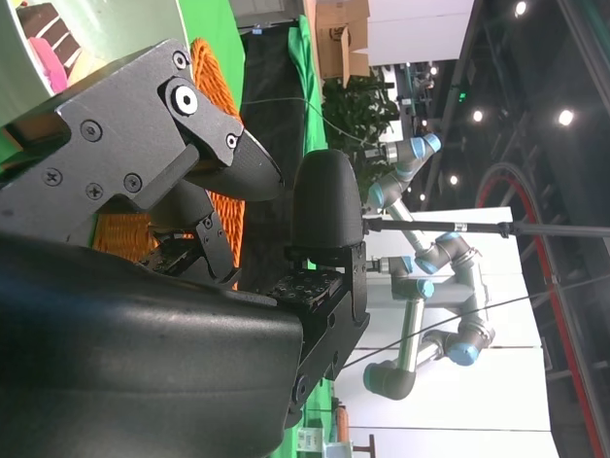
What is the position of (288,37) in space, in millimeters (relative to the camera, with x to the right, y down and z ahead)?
(-51, -609, 1195)

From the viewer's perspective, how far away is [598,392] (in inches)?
121.26

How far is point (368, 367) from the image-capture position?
1.456 meters

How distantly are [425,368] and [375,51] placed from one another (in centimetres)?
201.6

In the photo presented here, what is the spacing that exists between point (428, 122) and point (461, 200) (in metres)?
1.200

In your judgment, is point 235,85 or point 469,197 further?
point 469,197

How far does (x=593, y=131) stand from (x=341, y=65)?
222.2cm

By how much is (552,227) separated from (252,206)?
2.428ft

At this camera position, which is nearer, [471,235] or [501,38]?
[471,235]

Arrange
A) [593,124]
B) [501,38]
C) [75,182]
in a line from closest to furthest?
[75,182] < [593,124] < [501,38]

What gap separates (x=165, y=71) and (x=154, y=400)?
0.276 feet

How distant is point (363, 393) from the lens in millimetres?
1770

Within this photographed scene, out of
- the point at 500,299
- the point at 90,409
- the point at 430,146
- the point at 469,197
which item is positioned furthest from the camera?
the point at 469,197

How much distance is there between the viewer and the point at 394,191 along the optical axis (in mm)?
1622

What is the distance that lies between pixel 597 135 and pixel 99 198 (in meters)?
3.754

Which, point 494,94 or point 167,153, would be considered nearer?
point 167,153

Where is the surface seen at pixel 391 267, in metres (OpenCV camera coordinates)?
(0.346, 0.155, 1.504)

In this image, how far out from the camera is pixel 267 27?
48.70 inches

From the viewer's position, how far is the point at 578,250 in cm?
332.7

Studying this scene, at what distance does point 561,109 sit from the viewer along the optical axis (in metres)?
3.288

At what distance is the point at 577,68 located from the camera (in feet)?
10.009

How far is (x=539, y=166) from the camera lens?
3.833 metres

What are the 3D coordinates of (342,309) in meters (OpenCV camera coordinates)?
(0.014, 0.029, 0.137)
